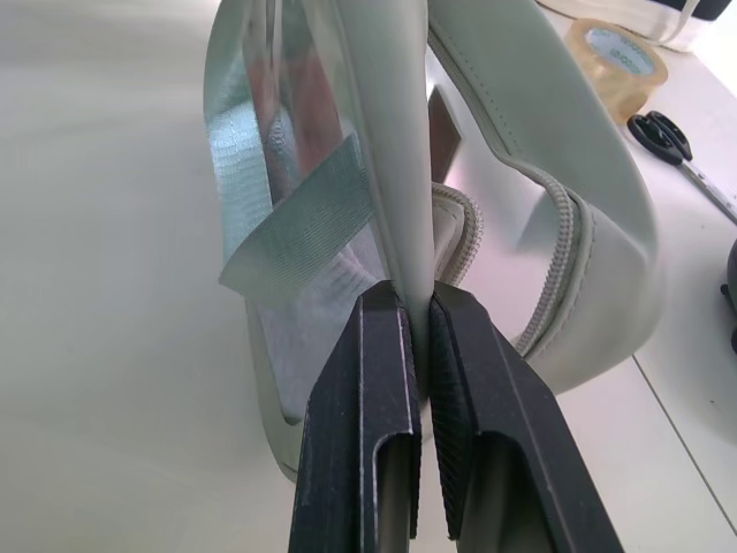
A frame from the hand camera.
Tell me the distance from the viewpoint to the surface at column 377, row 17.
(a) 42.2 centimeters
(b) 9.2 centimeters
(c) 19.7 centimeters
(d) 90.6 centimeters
(b)
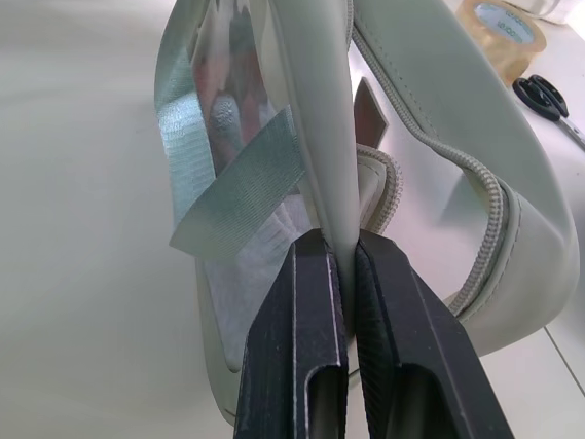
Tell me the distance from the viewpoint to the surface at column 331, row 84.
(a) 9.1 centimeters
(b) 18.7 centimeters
(a)
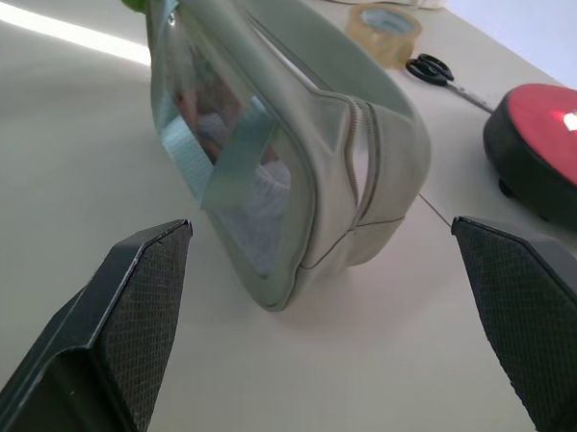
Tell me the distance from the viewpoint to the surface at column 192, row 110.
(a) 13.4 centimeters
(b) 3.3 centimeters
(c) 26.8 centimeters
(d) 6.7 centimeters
(c)
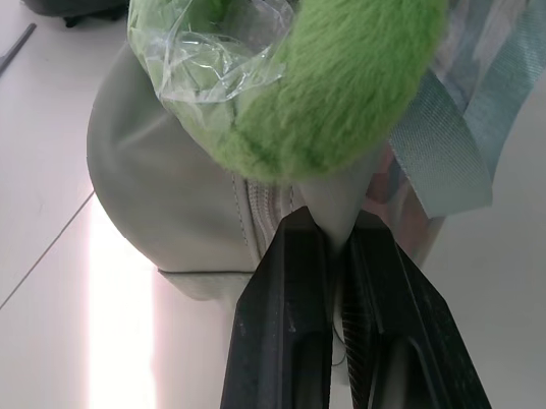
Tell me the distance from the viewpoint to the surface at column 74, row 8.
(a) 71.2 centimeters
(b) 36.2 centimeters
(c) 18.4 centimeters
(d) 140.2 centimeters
(b)
